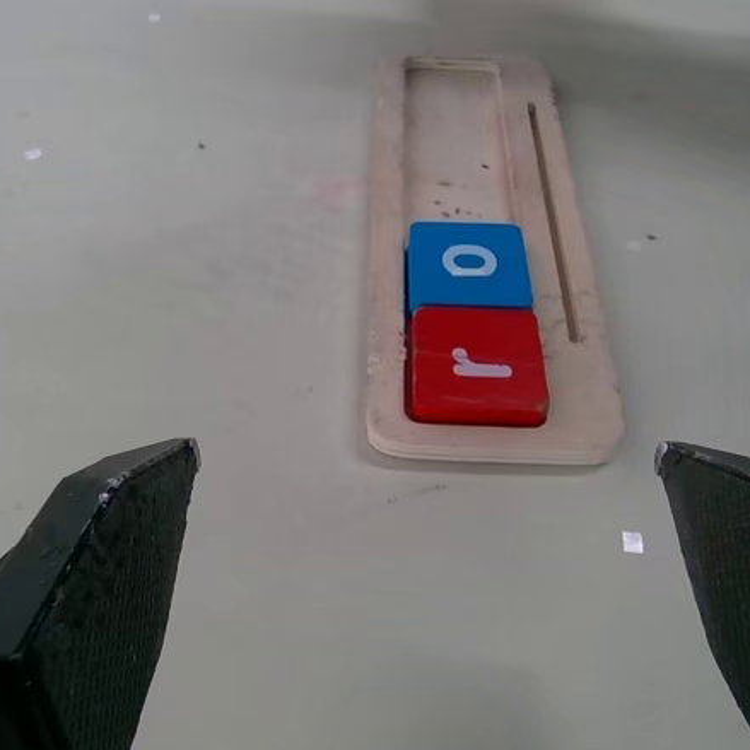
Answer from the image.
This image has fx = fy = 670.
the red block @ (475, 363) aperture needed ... 3 centimetres.
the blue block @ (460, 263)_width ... 3 centimetres.
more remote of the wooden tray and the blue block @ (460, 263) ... The wooden tray.
